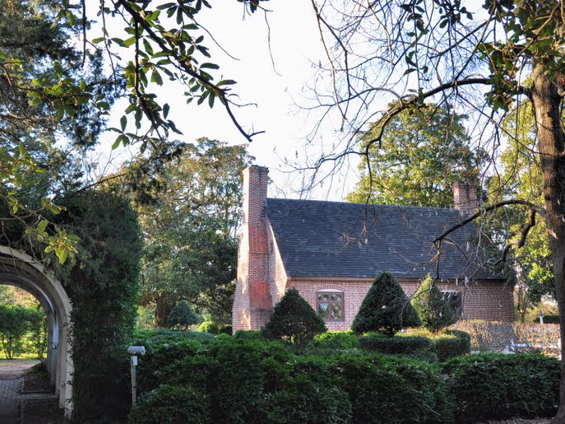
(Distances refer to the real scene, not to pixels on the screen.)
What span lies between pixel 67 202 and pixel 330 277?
17034mm

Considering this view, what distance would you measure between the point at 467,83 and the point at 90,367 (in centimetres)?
717

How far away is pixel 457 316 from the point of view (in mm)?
21072

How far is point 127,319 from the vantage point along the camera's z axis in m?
10.1

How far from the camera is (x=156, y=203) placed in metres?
8.67

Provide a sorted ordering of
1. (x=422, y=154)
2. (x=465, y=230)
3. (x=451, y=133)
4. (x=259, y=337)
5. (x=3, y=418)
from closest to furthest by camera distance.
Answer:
(x=451, y=133) < (x=3, y=418) < (x=259, y=337) < (x=422, y=154) < (x=465, y=230)

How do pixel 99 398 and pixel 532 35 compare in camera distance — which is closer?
pixel 532 35

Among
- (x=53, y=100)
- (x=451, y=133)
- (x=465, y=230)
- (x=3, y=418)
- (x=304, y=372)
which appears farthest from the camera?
(x=465, y=230)

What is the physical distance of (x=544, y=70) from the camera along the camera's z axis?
215 inches

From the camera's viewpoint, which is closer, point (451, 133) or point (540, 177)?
point (451, 133)

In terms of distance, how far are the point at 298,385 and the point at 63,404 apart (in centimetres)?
459

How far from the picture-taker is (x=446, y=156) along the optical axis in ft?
22.2

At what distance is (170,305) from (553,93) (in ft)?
85.9

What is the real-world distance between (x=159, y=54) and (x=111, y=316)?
22.7 ft

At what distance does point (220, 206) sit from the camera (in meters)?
33.8

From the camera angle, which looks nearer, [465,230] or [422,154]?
[422,154]

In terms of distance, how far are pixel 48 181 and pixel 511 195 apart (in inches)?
290

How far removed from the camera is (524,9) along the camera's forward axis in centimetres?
471

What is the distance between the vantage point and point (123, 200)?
9.89 m

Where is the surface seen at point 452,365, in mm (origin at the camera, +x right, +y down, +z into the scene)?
(2743, 2483, 9792)

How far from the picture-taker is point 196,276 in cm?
3129

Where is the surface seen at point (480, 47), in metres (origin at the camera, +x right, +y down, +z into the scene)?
(1.60, -1.33, 4.96)

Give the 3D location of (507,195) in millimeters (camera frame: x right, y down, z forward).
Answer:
(3430, -248, 9380)
